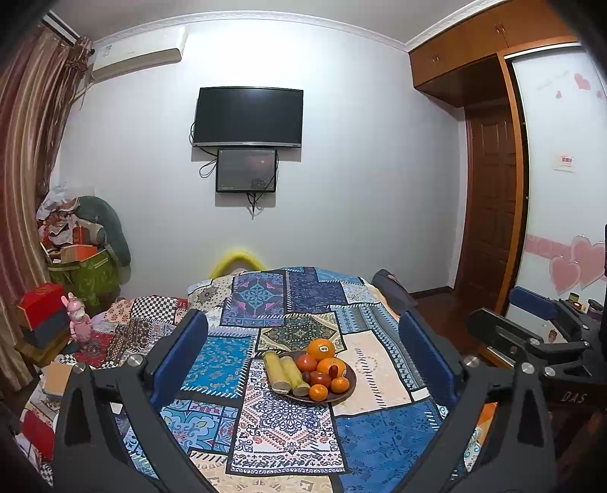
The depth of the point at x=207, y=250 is 61 in.
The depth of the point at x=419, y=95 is 65 in.
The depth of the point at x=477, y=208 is 70 in.
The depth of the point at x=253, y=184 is 57 in.
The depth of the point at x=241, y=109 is 52 in.
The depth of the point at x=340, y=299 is 31 in.
